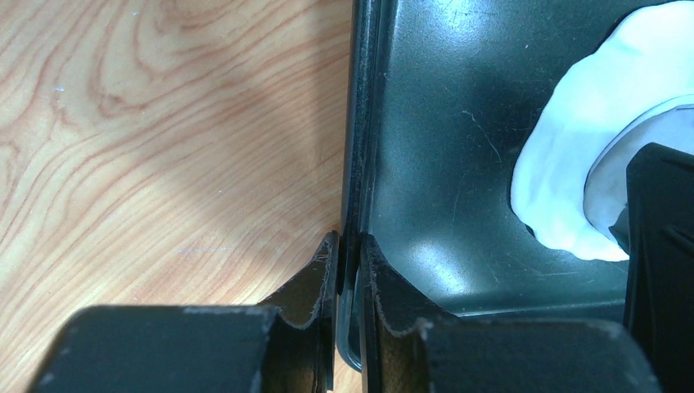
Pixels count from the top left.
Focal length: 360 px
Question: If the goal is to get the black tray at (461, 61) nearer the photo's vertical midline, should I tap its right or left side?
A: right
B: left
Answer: A

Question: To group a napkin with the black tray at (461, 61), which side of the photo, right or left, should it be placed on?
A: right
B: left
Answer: A

